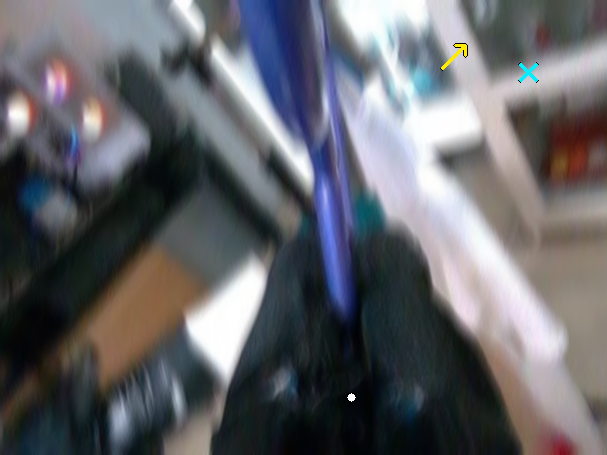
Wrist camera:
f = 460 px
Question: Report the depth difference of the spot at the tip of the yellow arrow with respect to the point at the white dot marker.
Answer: 85.5 cm

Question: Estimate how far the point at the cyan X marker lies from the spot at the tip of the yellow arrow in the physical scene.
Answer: 13.6 cm

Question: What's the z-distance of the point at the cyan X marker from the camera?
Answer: 89.9 cm

